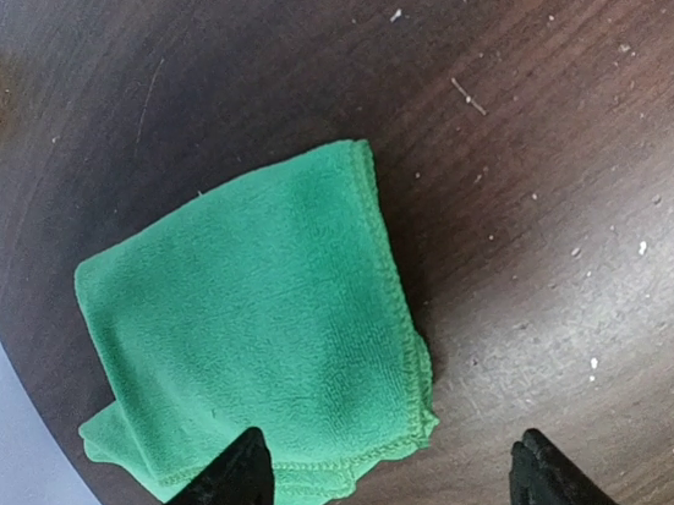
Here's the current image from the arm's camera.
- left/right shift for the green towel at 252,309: 0.053 m to the left
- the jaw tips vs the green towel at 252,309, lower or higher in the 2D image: lower
